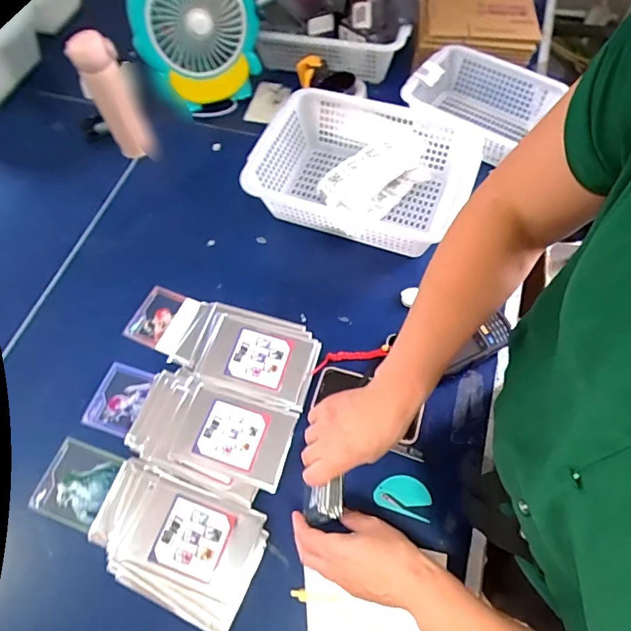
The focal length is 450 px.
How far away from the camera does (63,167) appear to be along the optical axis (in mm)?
995

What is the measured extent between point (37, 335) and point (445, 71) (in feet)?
3.065

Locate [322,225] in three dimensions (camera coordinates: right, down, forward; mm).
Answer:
(12, -153, 772)

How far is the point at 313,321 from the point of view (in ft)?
2.381

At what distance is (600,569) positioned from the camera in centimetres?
22.9

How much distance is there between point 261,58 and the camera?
0.995 meters

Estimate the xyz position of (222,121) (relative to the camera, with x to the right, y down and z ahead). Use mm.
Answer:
(-207, -430, 1008)

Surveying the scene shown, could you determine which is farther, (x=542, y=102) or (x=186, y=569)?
(x=542, y=102)

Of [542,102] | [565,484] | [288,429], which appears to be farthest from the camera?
[542,102]

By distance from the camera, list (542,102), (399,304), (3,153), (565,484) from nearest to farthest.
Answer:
1. (565,484)
2. (399,304)
3. (542,102)
4. (3,153)

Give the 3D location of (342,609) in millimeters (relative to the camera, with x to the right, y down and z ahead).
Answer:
(32, 347, 535)

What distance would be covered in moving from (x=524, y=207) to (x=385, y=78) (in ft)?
2.776

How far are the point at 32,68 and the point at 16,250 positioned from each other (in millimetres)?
425

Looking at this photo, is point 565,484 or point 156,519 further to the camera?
point 156,519

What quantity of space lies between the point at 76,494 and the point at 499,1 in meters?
1.268

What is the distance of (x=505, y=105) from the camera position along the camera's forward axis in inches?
36.63

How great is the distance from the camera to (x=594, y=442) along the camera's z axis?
0.234 meters

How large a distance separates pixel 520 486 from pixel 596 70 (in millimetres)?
280

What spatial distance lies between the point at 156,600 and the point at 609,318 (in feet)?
1.884

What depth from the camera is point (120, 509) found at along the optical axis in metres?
0.604

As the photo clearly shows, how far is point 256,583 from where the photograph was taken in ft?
1.824

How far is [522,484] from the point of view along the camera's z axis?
319 millimetres
